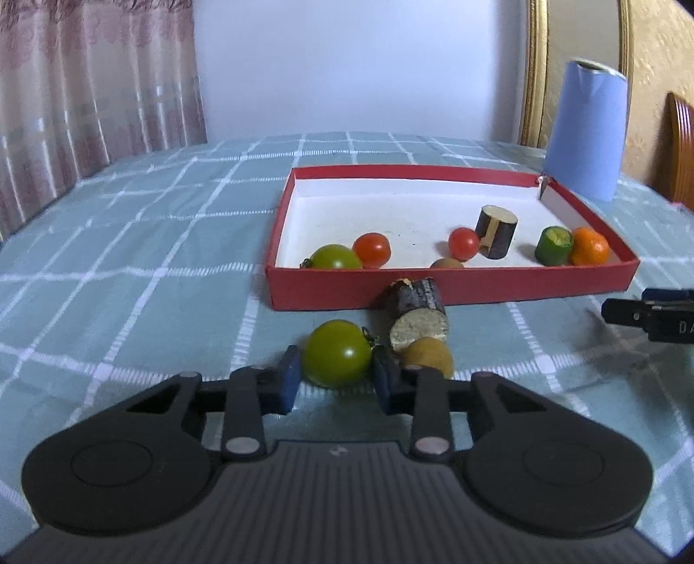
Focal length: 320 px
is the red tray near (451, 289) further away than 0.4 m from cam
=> no
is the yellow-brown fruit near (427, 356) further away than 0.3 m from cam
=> no
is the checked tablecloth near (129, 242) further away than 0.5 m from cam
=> no
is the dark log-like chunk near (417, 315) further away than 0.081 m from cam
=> yes
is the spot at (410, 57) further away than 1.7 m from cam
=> no
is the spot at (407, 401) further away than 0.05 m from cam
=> yes
